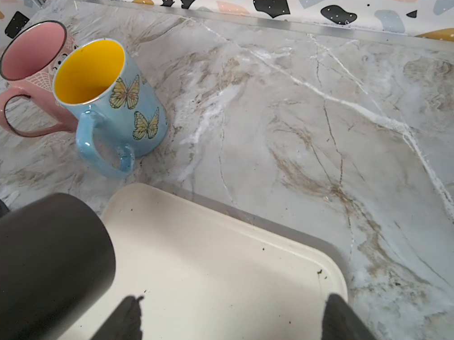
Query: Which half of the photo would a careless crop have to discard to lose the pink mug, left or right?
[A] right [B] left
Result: [B]
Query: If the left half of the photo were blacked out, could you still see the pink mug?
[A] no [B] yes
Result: [A]
